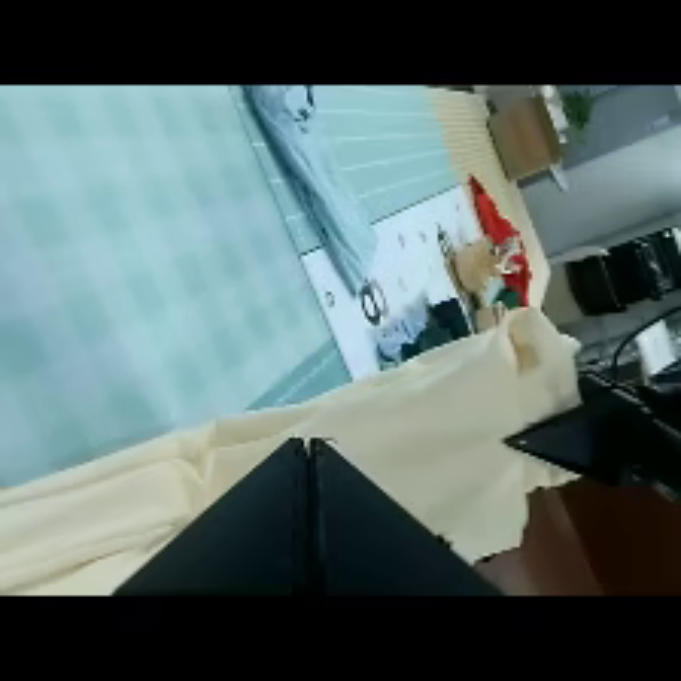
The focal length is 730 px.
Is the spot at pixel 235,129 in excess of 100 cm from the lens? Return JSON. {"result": false}
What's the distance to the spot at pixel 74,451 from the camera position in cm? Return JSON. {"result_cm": 49.5}
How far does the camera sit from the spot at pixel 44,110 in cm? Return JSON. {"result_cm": 56.0}
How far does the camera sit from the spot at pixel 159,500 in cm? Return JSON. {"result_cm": 51.8}
